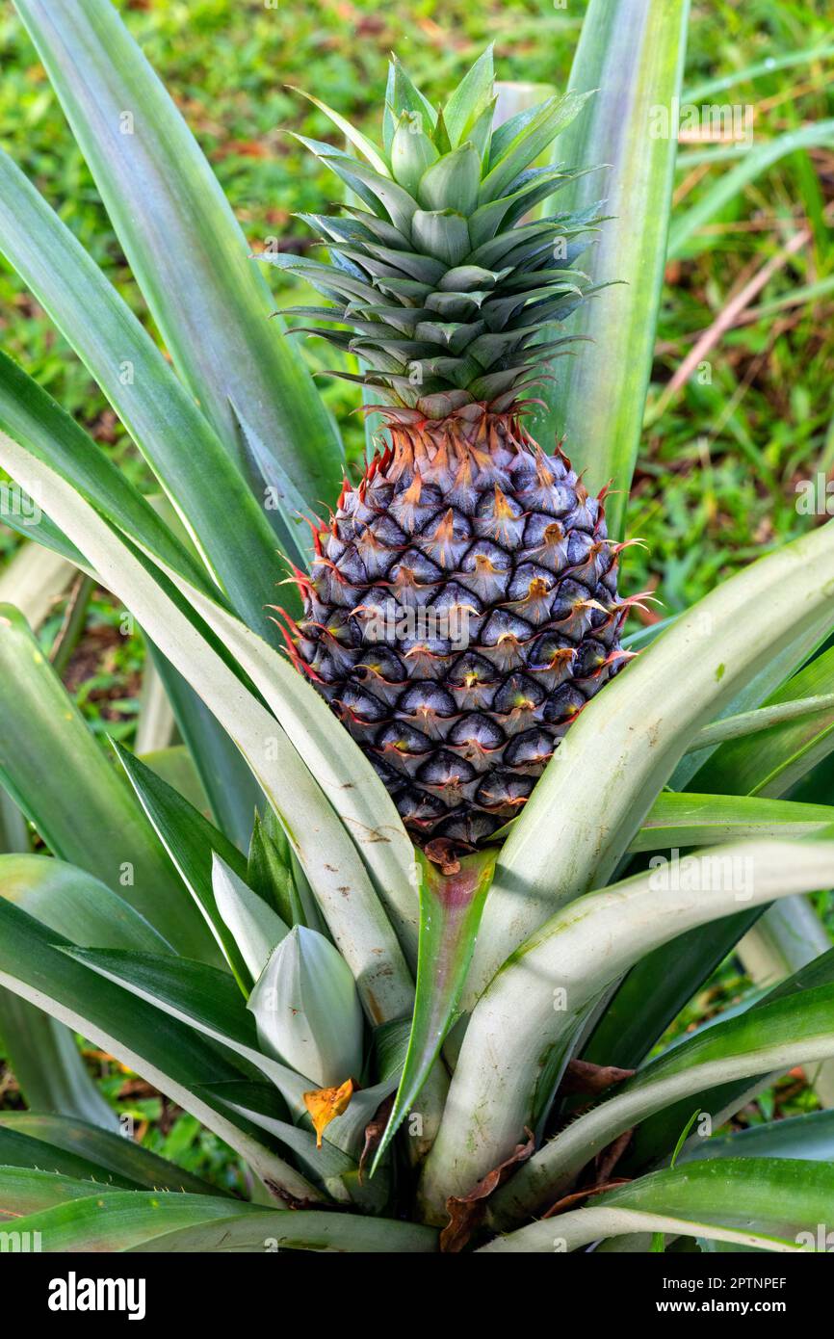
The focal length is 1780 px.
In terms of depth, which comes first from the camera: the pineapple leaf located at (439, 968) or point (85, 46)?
pineapple leaf located at (439, 968)
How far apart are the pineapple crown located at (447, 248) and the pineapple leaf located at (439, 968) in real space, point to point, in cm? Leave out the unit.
26.9
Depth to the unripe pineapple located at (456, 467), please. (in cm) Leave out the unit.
69.6
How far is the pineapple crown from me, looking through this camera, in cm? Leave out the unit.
67.5
